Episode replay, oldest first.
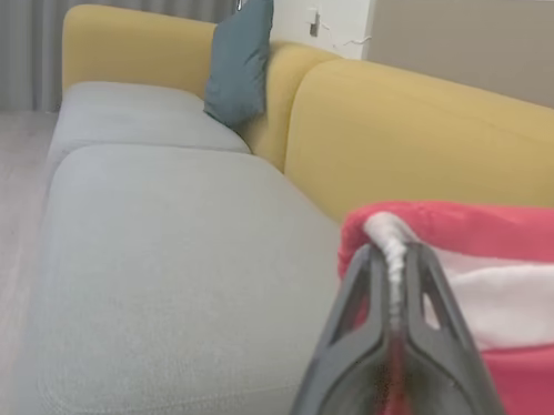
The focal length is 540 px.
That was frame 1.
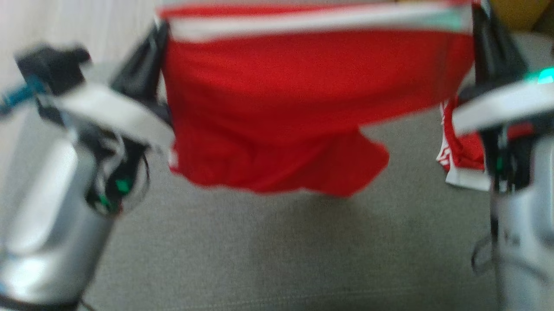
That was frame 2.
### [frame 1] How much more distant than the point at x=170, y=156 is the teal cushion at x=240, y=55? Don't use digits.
forty-two centimetres

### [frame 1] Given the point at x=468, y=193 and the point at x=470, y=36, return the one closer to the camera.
the point at x=468, y=193

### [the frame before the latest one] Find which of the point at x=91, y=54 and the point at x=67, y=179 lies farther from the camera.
the point at x=91, y=54

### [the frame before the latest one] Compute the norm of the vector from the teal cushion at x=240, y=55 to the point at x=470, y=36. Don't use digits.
eighty-four centimetres

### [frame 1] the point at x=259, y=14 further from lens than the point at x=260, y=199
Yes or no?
yes

